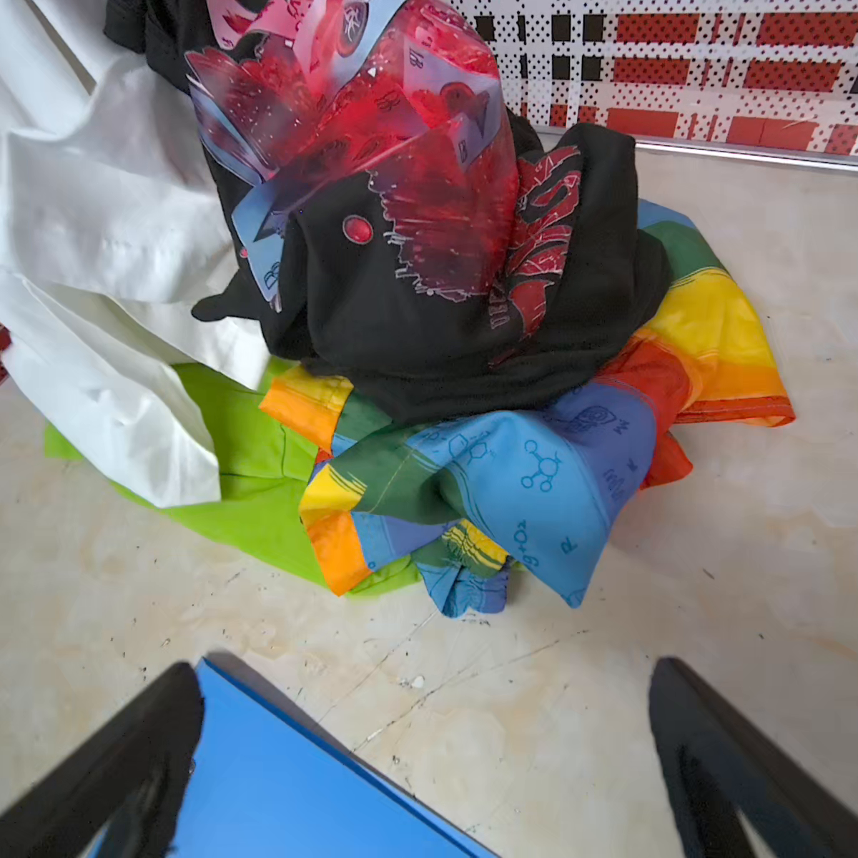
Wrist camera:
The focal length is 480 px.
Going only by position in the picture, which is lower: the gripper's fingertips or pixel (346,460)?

the gripper's fingertips

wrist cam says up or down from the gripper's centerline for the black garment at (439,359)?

up

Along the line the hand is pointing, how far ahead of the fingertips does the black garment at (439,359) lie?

about 4.8 in

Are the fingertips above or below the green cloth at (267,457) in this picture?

below

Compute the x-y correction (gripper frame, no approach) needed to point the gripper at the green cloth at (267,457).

4.5 in to the left, then 3.6 in down

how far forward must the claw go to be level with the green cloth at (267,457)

about 9.4 in

